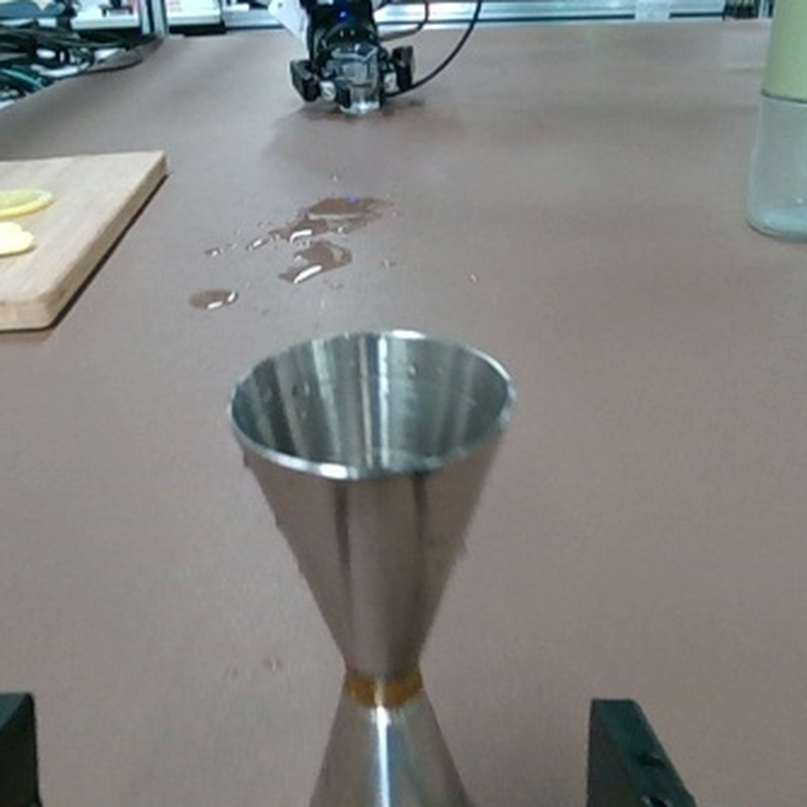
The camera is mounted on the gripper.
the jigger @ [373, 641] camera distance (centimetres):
17
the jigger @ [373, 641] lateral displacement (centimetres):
1 right
